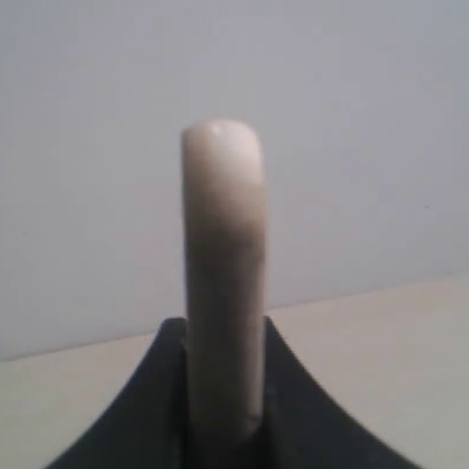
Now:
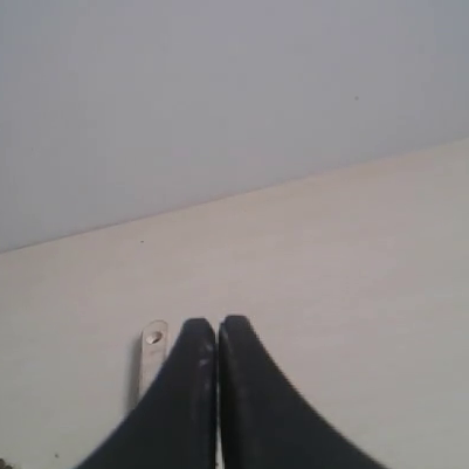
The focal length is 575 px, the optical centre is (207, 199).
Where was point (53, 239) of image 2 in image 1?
[26, 365]
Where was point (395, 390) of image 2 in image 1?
out of view
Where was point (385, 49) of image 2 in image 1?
[466, 162]
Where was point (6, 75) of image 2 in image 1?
[6, 152]
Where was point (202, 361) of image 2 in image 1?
on the gripper
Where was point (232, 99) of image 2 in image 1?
[289, 204]
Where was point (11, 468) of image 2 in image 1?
out of view
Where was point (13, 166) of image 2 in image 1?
out of view
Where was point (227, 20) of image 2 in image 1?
[302, 112]
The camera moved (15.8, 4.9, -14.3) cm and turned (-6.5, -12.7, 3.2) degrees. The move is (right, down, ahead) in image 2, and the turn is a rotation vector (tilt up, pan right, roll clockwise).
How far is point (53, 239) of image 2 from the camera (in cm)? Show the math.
Same point in image 1: (26, 365)
Lens distortion: small
Without the rotation = (26, 365) rotated by (6.5, 12.7, -3.2) degrees = (169, 297)
Parallax in x = 169 − 53 = 116 px
Pixels from centre = 169 − 207 = -38 px
Depth = (focal length × move right − pixels from centre × move ahead) ÷ parallax = (575 × 15.8 − (-38) × (-14.3)) ÷ 116 = (9085 − 543.4) ÷ 116 = 8541.6 ÷ 116 = 73.6 cm
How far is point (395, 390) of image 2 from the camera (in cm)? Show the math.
Same point in image 1: out of view, so can't triangulate
Estimated depth ≈ 36.9 cm
